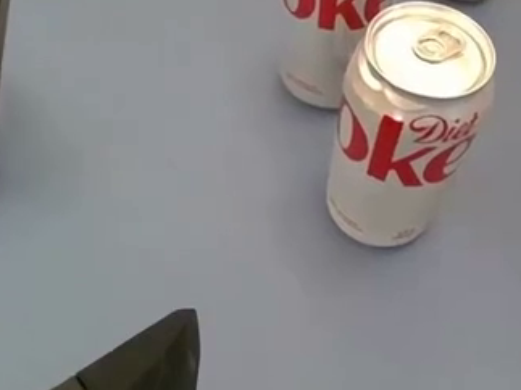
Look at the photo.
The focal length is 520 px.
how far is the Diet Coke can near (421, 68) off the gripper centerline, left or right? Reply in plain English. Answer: That's 2.7 centimetres right.
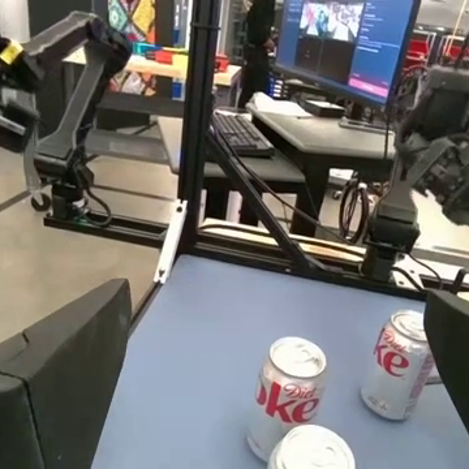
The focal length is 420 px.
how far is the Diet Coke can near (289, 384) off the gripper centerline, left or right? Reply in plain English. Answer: That's 2.7 centimetres right.
